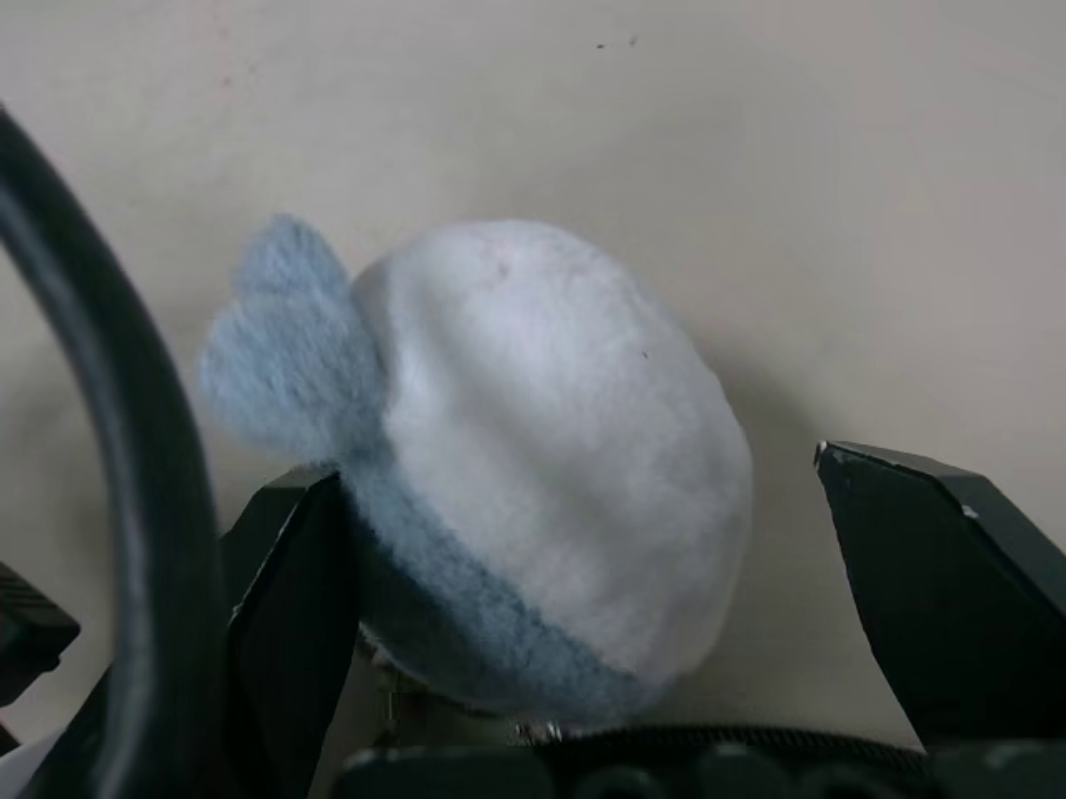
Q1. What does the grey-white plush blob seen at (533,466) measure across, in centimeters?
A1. ~5.1 cm

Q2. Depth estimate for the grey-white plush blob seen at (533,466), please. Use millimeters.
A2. ~74 mm

